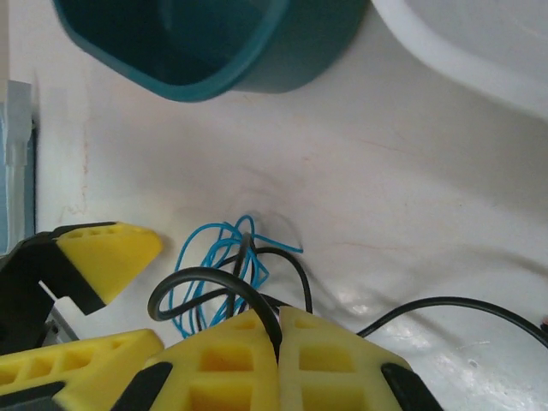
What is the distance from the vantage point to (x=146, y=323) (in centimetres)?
28.1

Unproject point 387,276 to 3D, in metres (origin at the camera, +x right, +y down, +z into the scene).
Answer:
(0.051, 0.032, 0.150)

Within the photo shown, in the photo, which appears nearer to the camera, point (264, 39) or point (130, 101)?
point (264, 39)

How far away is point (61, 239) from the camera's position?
214 millimetres

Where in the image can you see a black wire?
(199,273)

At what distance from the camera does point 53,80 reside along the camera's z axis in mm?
329

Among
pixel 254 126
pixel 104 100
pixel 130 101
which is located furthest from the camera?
pixel 104 100

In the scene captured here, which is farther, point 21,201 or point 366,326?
point 21,201

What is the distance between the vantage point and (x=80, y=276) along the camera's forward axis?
0.223m

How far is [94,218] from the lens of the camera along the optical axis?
1.023 feet

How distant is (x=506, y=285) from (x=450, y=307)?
22 mm

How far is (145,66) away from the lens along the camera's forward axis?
147 millimetres

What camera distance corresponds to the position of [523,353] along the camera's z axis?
0.401 feet

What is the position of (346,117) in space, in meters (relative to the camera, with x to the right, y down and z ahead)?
(0.033, -0.040, 0.152)

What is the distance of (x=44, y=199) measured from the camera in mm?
378

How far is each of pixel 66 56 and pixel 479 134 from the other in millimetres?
341

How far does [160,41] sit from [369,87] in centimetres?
13.1

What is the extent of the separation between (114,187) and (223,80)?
0.700ft
